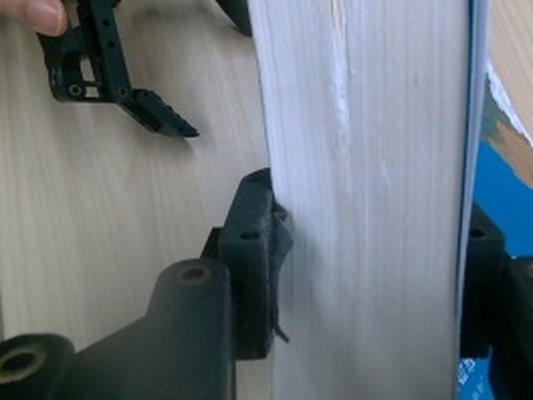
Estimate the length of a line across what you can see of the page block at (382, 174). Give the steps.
True size ≈ 3.8 cm
Endpoints: (273, 183), (473, 168)
Apparent size = √((473 − 273)² + (183 − 168)²) = 201 px
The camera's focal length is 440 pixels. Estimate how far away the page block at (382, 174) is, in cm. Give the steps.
Depth = focal length × true size / apparent size = 440 × 3.8 / 201 = 8.3 cm
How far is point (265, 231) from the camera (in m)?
0.079
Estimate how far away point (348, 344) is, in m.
0.086
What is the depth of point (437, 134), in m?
0.078
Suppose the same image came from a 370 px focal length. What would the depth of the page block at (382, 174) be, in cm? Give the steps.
Depth = focal length × true size / apparent size = 370 × 3.8 / 201 = 7.0 cm
